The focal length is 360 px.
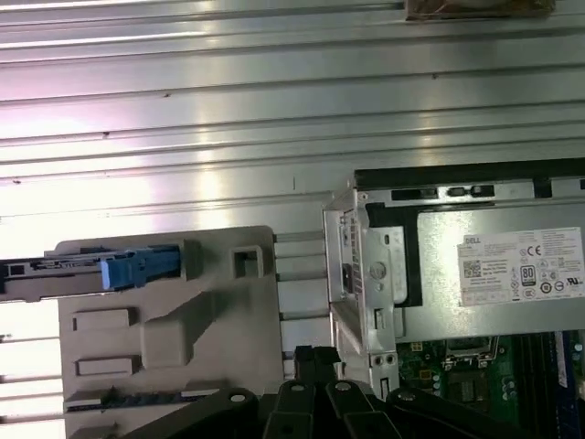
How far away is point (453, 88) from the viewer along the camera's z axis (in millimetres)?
384

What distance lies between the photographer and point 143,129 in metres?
0.376

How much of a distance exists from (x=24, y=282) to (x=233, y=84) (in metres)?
0.265

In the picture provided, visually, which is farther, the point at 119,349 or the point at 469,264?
the point at 119,349

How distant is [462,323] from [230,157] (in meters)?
0.263

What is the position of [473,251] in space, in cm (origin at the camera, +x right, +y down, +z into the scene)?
(10.9, 1.6, 21.6)

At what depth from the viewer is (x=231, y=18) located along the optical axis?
1.254 feet

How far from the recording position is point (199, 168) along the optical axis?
1.231 ft

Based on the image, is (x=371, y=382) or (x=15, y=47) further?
(x=15, y=47)

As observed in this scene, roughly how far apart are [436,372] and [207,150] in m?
0.319

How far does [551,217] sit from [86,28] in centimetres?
45.5

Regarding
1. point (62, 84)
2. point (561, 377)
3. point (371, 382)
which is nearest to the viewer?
point (371, 382)

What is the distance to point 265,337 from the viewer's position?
362mm

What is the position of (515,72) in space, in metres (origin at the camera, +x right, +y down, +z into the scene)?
(0.242, -0.162, 0.386)

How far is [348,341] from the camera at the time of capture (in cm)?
26.2

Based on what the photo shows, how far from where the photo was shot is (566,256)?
216 mm

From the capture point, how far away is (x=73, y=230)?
370 mm
